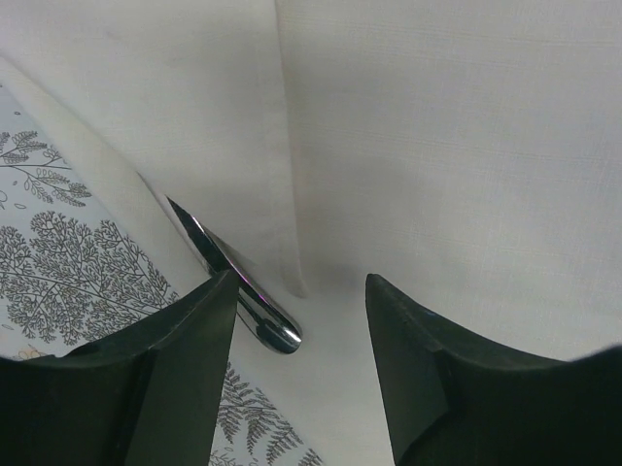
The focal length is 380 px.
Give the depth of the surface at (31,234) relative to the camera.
The z-distance from the camera to the surface at (31,234) is 19.6 cm.
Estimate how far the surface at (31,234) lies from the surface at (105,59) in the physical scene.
The straight-line distance between the surface at (105,59) and the surface at (31,234) is 10.1 cm.
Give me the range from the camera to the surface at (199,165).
The distance between the lens and the surface at (199,165) is 16.5 cm.
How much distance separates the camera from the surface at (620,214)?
The surface at (620,214) appears at a camera distance of 14.1 cm.
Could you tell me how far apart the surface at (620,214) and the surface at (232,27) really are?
A string stretched from the surface at (620,214) to the surface at (232,27) would measure 16.3 cm.
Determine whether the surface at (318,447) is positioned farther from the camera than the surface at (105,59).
Yes
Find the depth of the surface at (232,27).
Seen from the camera, the surface at (232,27) lies at a depth of 14.5 cm.
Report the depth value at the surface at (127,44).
The surface at (127,44) sits 15.4 cm from the camera.
